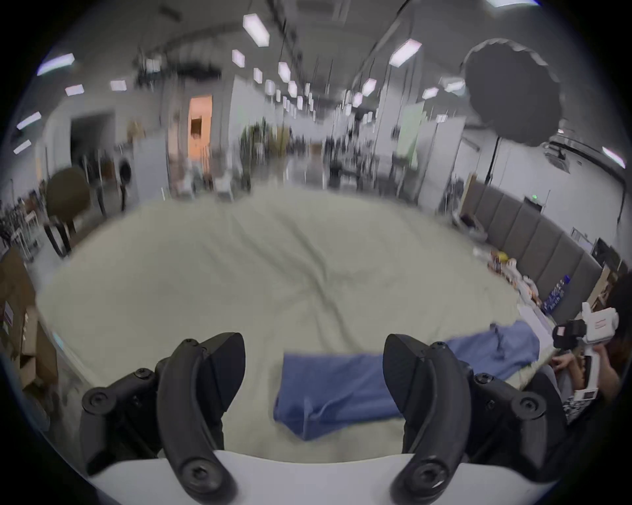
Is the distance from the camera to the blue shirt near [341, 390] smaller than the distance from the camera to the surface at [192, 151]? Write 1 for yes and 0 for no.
1
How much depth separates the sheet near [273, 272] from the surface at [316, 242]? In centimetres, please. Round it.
13
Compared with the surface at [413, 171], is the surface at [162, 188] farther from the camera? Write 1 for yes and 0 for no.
0
